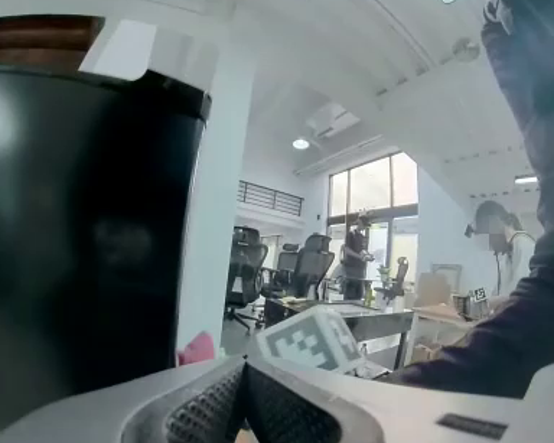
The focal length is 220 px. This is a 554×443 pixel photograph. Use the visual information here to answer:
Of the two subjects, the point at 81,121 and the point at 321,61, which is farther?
the point at 321,61

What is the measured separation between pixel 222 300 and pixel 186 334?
0.249 m

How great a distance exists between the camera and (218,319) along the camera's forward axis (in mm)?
1005

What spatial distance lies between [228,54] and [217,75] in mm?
218

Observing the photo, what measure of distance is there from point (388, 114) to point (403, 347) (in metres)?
2.225

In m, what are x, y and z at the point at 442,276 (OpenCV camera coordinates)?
(3.555, 1.048, 4.109)

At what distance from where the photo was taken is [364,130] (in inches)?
227.71

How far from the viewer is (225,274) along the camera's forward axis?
105.1cm

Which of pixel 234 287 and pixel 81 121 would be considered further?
pixel 234 287

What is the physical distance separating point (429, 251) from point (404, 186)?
181.8 centimetres

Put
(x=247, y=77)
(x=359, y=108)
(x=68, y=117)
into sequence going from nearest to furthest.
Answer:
(x=68, y=117) → (x=247, y=77) → (x=359, y=108)

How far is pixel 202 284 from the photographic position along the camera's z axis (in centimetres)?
98.0

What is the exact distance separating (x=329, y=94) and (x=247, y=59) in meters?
0.901

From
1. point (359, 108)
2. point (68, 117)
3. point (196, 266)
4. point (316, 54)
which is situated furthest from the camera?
point (359, 108)

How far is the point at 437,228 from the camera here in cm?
443.1

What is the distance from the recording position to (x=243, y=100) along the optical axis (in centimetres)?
121.7

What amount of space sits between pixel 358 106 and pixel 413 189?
163.91 inches

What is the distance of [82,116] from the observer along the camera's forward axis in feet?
0.432

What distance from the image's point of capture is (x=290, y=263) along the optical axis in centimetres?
342.9

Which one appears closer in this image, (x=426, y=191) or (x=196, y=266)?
(x=196, y=266)

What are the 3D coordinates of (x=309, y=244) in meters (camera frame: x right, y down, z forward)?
(0.332, 0.230, 2.221)

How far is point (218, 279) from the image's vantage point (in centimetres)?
102.9

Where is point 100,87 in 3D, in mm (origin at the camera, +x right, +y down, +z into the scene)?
(-144, -122, 137)
